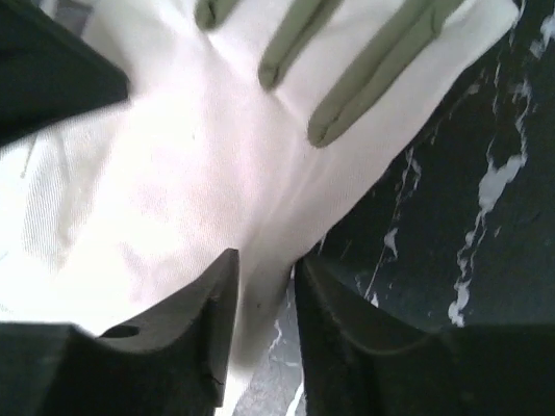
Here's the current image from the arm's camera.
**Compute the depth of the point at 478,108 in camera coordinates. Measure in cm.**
18.1 cm

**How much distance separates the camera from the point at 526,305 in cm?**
18.4 cm

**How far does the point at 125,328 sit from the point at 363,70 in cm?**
12.6 cm

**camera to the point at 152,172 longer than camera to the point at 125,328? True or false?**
true

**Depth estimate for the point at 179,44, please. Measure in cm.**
16.4 cm

